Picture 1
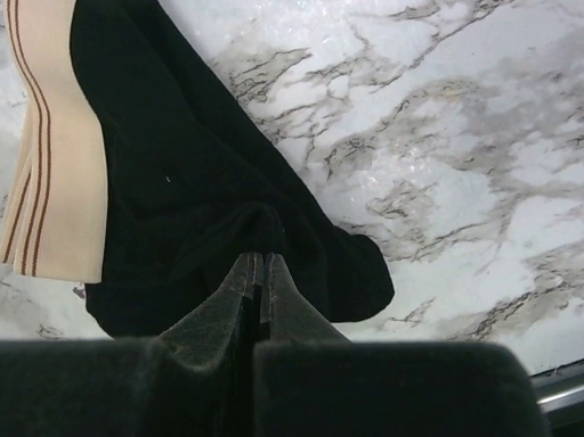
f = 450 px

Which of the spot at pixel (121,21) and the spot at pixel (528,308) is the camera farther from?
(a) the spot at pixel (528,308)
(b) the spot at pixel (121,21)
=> (a) the spot at pixel (528,308)
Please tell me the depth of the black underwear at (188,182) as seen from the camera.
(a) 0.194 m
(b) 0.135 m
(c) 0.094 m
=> (a) 0.194 m
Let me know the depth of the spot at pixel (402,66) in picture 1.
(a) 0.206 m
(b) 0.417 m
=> (a) 0.206 m
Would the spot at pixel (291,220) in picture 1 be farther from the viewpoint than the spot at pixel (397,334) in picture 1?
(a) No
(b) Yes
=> (a) No
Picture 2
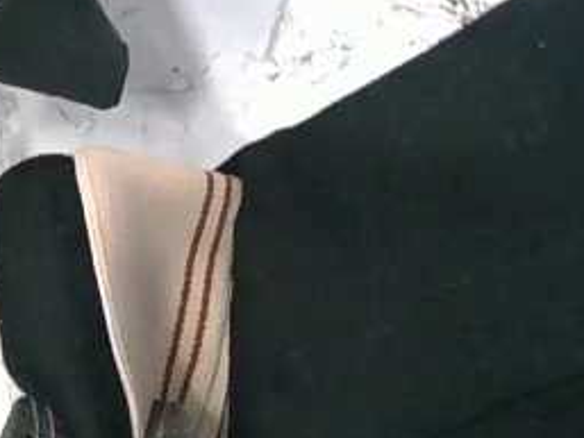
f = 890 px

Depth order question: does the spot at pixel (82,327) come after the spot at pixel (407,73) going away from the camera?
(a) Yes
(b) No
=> (b) No
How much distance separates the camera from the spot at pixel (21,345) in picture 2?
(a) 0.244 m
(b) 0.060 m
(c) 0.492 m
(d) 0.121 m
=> (d) 0.121 m
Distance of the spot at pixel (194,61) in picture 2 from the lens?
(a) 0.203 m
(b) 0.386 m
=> (a) 0.203 m
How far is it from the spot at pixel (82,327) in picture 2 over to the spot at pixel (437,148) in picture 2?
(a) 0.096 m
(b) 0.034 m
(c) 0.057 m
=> (c) 0.057 m
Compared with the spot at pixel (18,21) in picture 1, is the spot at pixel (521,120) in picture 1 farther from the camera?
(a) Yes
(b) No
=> (a) Yes
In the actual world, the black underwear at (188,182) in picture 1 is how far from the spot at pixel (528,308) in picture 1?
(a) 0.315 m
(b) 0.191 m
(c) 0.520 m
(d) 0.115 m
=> (b) 0.191 m
